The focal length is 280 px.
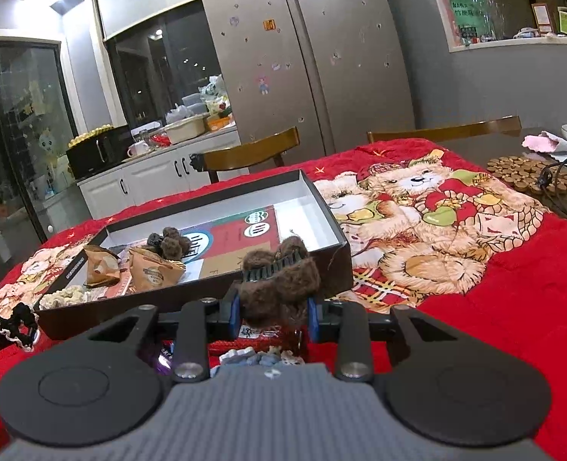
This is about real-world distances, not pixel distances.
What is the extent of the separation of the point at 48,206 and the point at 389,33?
8.094 feet

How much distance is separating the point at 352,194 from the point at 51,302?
37.1 centimetres

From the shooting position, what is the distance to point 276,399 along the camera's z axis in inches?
1.92

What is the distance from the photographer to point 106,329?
7.0 cm

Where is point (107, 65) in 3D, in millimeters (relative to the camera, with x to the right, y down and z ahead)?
(-1437, -1344, 1708)

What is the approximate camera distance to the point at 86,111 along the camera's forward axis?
71.84 inches

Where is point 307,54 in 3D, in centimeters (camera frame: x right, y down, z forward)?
(12.1, -81.8, 114.7)

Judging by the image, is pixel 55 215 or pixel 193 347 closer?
pixel 193 347

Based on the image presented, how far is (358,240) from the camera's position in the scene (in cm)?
26.1

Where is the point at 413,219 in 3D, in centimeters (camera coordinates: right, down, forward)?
(13.2, -1.1, 27.0)

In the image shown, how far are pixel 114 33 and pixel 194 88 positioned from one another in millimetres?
927

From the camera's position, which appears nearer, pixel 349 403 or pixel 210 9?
pixel 349 403

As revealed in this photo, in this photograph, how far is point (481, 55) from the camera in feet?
2.263

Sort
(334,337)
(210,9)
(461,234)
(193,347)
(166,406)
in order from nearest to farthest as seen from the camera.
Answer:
(166,406)
(193,347)
(334,337)
(461,234)
(210,9)

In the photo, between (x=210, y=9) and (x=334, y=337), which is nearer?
(x=334, y=337)

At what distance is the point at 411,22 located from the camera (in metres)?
1.008

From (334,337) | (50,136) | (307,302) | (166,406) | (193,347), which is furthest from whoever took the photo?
(50,136)

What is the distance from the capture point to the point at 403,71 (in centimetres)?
117.7

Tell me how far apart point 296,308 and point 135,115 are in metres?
2.419

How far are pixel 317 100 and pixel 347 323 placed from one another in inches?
52.64

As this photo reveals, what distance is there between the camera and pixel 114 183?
1735 mm

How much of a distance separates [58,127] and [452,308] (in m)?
2.568

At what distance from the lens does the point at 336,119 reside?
128.1 centimetres
